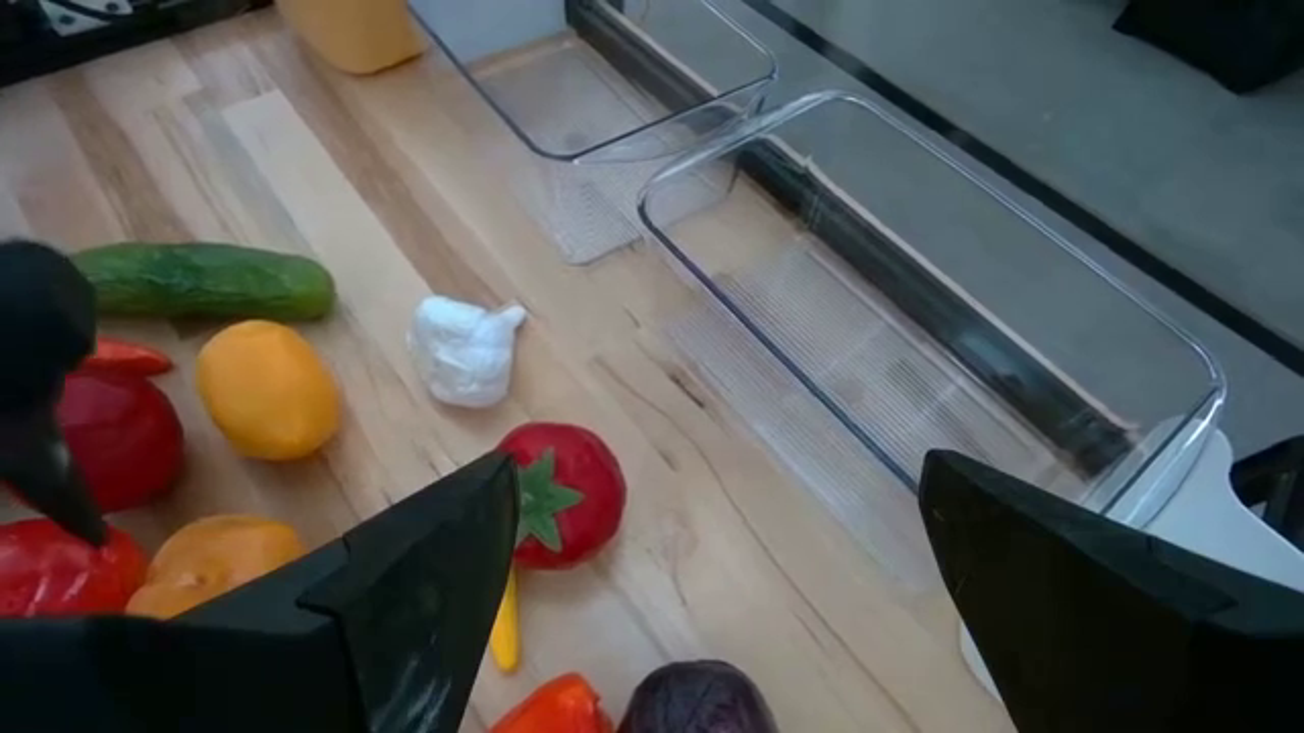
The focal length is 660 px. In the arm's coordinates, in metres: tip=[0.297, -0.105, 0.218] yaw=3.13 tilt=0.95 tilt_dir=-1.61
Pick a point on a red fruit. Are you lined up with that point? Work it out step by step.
Red fruit: at (573, 481)
Going straight down, the gripper lands at: (670, 675)
Error right in the picture ≈ -0.041 m
Error up in the picture ≈ 0.072 m
Picture right, in the arm's axes = (cos(yaw), sin(yaw)) = (cos(3.13), sin(3.13)) = (-1.000, 0.012)
Picture up, in the arm's axes = (-sin(yaw), cos(yaw)) = (-0.012, -1.000)
Move = error right · picture right + error up · picture up = -0.041 · (-1.000, 0.012) + 0.072 · (-0.012, -1.000) = (0.040, -0.072) m
New position = tip + move = (0.297, -0.105) + (0.040, -0.072) = (0.337, -0.177) m
Length of the move = √(0.040² + (-0.072)²) = 0.082 m
Lined up (within 0.02 m)? 0.082 ≥ 0.02, so no
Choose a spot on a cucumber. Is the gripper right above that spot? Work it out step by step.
Cucumber: at (174, 282)
Going straight down, the gripper lands at: (670, 675)
Error right in the picture ≈ -0.268 m
Error up in the picture ≈ 0.193 m
Picture right, in the arm's axes = (cos(yaw), sin(yaw)) = (cos(3.13), sin(3.13)) = (-1.000, 0.012)
Picture up, in the arm's axes = (-sin(yaw), cos(yaw)) = (-0.012, -1.000)
Move = error right · picture right + error up · picture up = -0.268 · (-1.000, 0.012) + 0.193 · (-0.012, -1.000) = (0.266, -0.196) m
New position = tip + move = (0.297, -0.105) + (0.266, -0.196) = (0.563, -0.301) m
Length of the move = √(0.266² + (-0.196)²) = 0.330 m
Lined up (within 0.02 m)? 0.330 ≥ 0.02, so no
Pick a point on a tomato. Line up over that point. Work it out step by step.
Tomato: at (119, 424)
Going straight down, the gripper lands at: (670, 675)
Error right in the picture ≈ -0.246 m
Error up in the picture ≈ 0.097 m
Picture right, in the arm's axes = (cos(yaw), sin(yaw)) = (cos(3.13), sin(3.13)) = (-1.000, 0.012)
Picture up, in the arm's axes = (-sin(yaw), cos(yaw)) = (-0.012, -1.000)
Move = error right · picture right + error up · picture up = -0.246 · (-1.000, 0.012) + 0.097 · (-0.012, -1.000) = (0.245, -0.100) m
New position = tip + move = (0.297, -0.105) + (0.245, -0.100) = (0.542, -0.205) m
Length of the move = √(0.245² + (-0.100)²) = 0.265 m
Lined up before the move (within 0.02 m)? 0.265 ≥ 0.02, so no
